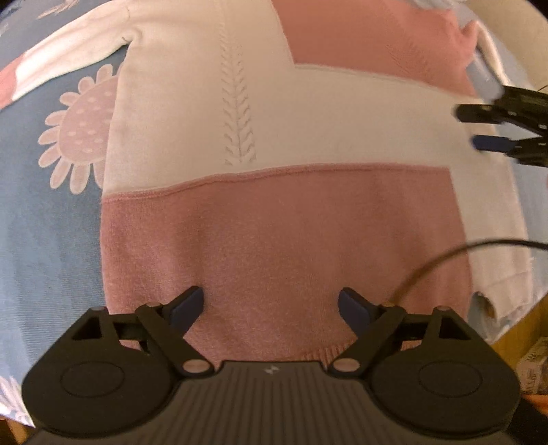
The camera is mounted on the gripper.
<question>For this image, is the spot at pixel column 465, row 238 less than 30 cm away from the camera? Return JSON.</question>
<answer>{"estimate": true}</answer>
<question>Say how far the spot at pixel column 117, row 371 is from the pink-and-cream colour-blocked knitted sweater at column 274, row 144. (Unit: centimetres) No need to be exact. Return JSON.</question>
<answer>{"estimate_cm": 14}</answer>
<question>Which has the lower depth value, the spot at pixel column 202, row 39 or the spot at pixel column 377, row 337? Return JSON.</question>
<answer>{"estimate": "spot at pixel column 377, row 337"}</answer>
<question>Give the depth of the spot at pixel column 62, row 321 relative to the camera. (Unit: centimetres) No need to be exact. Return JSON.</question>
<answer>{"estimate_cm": 11}</answer>
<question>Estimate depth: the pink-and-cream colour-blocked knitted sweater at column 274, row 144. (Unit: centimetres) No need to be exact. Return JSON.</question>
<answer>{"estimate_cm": 15}</answer>
